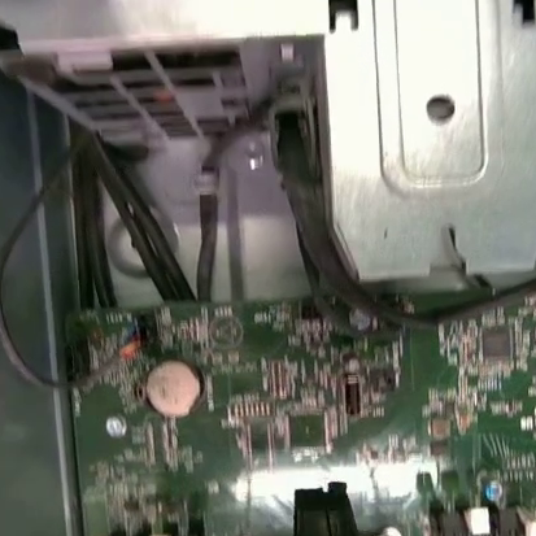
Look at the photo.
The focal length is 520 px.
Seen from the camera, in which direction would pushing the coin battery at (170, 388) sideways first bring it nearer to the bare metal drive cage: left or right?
right
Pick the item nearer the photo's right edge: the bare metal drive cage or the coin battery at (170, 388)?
the bare metal drive cage
